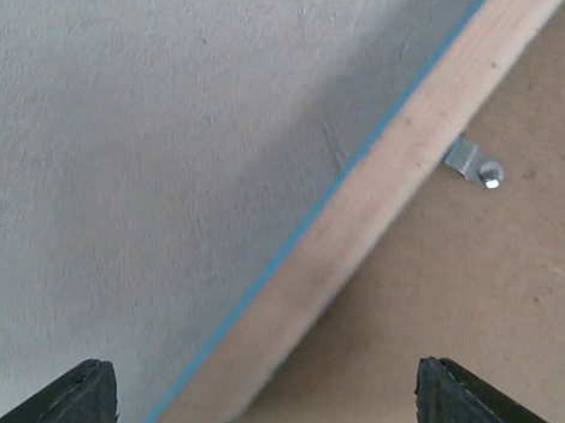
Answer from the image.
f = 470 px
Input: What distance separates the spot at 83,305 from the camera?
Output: 12.2 centimetres
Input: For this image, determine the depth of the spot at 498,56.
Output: 10.9 centimetres
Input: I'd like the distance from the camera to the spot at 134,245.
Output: 12.3 centimetres
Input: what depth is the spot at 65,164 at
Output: 12.3 centimetres
